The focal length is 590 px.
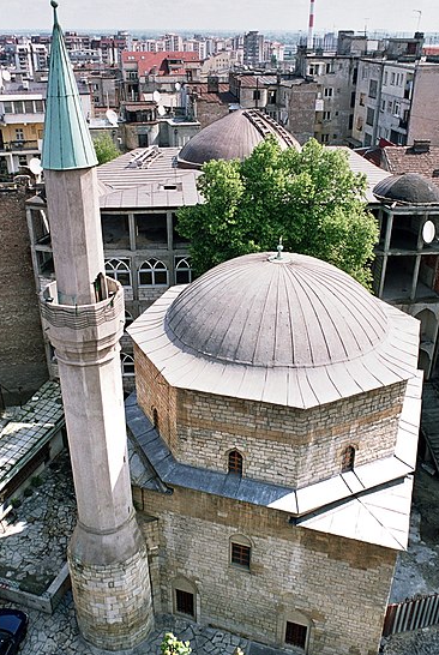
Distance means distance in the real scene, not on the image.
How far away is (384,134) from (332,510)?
4656 centimetres

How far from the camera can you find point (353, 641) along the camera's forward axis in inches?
600

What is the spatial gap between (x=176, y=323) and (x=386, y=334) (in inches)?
226

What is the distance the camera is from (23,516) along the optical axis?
20492 millimetres

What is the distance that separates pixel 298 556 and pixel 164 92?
2429 inches

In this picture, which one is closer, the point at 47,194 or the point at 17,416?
the point at 47,194

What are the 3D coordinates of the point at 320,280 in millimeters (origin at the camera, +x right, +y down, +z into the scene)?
(2732, -1277, 15772)

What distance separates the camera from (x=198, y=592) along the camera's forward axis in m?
16.4

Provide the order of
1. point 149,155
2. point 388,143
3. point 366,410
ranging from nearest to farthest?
point 366,410 < point 149,155 < point 388,143

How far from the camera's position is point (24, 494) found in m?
21.5

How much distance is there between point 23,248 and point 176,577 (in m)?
17.4

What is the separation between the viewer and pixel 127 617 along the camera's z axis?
1558 cm

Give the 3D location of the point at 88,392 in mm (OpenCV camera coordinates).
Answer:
(-2936, 1461, 13154)

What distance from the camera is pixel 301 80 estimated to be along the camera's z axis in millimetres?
56312

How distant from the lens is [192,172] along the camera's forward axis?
1187 inches

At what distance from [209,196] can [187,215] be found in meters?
1.17

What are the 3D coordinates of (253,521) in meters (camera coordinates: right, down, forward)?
(0.86, 4.86, 14.71)

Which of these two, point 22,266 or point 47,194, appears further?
point 22,266

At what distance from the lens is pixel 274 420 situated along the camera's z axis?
13.8 metres

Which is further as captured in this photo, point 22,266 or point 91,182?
point 22,266

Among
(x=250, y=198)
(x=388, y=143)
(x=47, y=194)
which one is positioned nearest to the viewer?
(x=47, y=194)

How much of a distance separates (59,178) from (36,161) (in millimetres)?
19640

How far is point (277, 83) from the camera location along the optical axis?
54343mm
